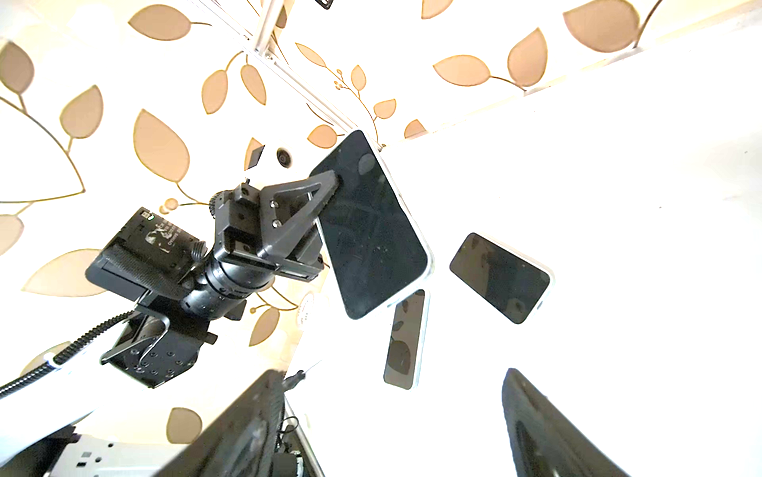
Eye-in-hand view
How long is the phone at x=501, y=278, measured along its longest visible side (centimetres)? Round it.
14 cm.
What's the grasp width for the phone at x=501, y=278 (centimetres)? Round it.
8 cm.
